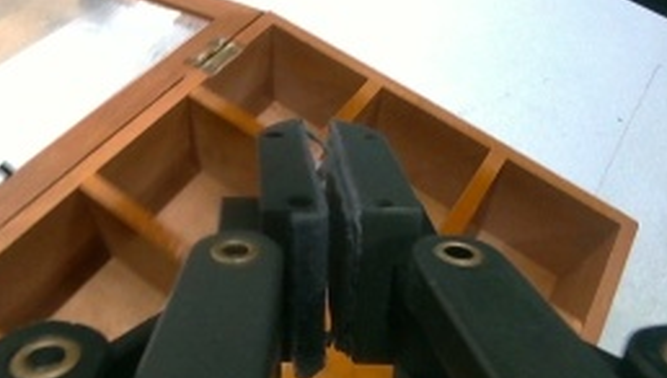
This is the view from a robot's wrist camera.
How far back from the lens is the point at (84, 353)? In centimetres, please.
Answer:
6.1
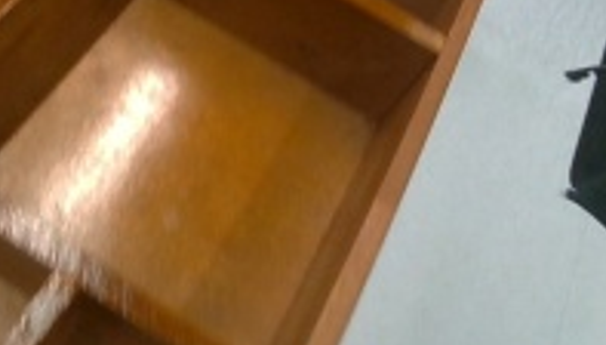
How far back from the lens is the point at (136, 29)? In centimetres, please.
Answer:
25.3
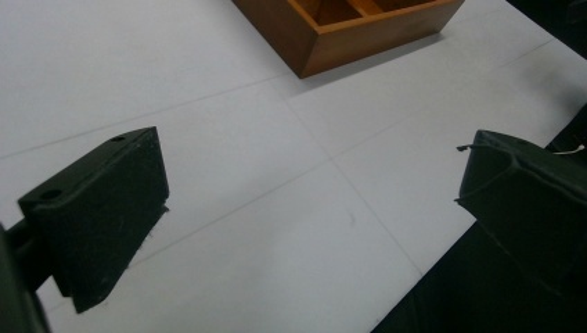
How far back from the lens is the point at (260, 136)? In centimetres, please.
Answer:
23.1
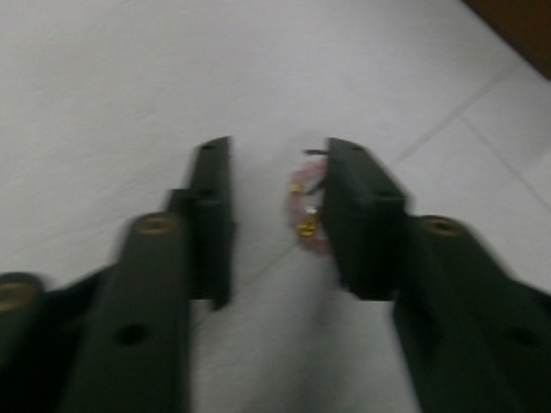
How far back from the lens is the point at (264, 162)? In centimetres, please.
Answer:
11.0
